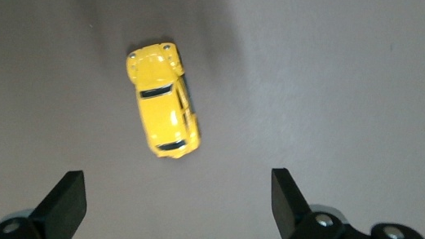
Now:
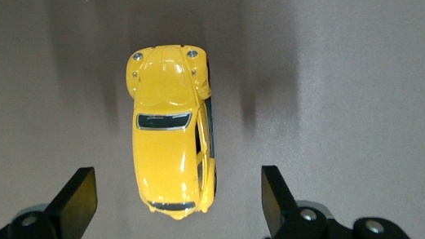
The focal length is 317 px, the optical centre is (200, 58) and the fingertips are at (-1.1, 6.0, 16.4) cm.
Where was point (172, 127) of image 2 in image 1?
[161, 93]
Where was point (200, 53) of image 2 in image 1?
[171, 46]
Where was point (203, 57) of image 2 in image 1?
[174, 48]
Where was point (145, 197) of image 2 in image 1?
[151, 143]
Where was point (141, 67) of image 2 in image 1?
[136, 62]
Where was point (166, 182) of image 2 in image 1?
[165, 130]
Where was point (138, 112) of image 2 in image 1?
[139, 90]
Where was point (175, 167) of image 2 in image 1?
[169, 119]
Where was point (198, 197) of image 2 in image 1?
[188, 137]
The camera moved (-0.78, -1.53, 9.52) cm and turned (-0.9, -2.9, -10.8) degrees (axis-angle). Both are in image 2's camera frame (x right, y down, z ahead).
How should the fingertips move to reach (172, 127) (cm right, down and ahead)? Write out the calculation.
Same point in image 1: (161, 93)
Lens distortion: small
Corrected for the turn = (161, 93) rotated by (0.9, 2.9, 10.8) degrees = (172, 81)
Disparity in y = 81 − 127 = -46 px
Pixels from centre = 81 − 58 = 23 px
Depth = (focal length × move down − pixels from centre × move ahead) ÷ disparity = (317 × (-1.53) − 23 × 9.52) ÷ (-46) = (-485.01 − 218.96) ÷ (-46) = -703.97 ÷ (-46) = 15.3 cm
Right of the camera = (x − centre x) × depth ÷ focal length = (172 − 200) × 15.3 ÷ 317 = -1.4 cm
Down from the camera = (y − centre y) × depth ÷ focal length = (127 − 58) × 15.3 ÷ 317 = 3.3 cm
Offset = (right, down, depth) − fingertips = (-1.4, 3.3, 15.3) − (-1.1, 6.0, 16.4) = (-0.3, -2.7, -1.1) cm
Between the fingers? no
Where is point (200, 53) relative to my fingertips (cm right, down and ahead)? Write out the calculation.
Same point in image 1: (171, 46)
Lens distortion: small
Corrected for the turn = (171, 46) rotated by (0.9, 2.9, 10.8) degrees = (190, 37)
Disparity in y = 37 − 53 = -16 px
Pixels from centre = 37 − 58 = -21 px
Depth = (focal length × move down − pixels from centre × move ahead) ÷ disparity = (317 × (-1.53) − (-21) × 9.52) ÷ (-16) = (-485.01 − (-199.92)) ÷ (-16) = -285.09 ÷ (-16) = 17.8 cm
Right of the camera = (x − centre x) × depth ÷ focal length = (200 − 200) × 17.8 ÷ 317 = 0.0 cm
Down from the camera = (y − centre y) × depth ÷ focal length = (53 − 58) × 17.8 ÷ 317 = -0.3 cm
Offset = (right, down, depth) − fingertips = (0.0, -0.3, 17.8) − (-1.1, 6.0, 16.4) = (1.1, -6.3, 1.4) cm
Between the fingers? no
